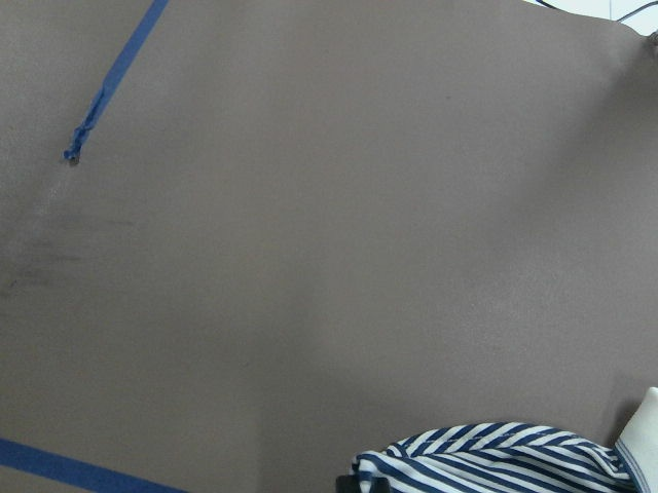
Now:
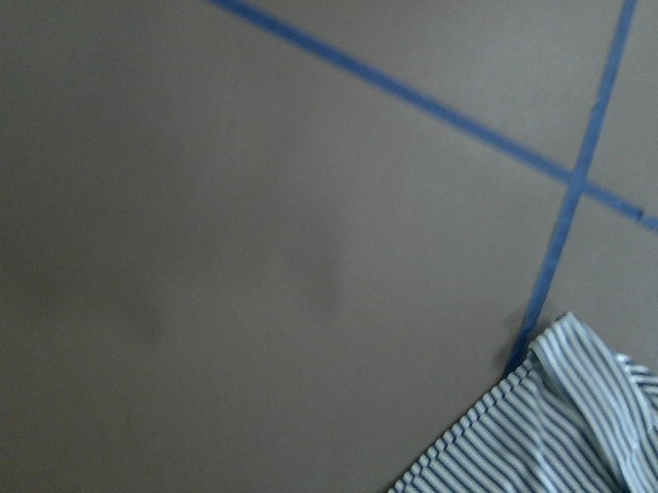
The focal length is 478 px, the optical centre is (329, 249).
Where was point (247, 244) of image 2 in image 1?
out of view
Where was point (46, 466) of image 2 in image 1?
out of view
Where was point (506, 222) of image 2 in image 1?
out of view
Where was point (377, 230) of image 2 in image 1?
out of view
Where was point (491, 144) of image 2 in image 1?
out of view
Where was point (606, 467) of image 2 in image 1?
out of view
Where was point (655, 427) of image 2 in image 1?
out of view
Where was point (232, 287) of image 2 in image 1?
out of view
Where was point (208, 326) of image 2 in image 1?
out of view
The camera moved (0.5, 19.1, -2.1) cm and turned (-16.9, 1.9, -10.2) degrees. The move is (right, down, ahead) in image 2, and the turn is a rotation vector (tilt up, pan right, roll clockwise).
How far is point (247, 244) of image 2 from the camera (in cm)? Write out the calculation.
Match in image 1: out of view, so can't triangulate
Estimated depth ≈ 24.8 cm
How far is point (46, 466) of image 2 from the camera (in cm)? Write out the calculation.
Match in image 1: out of view, so can't triangulate
Estimated depth ≈ 21.8 cm
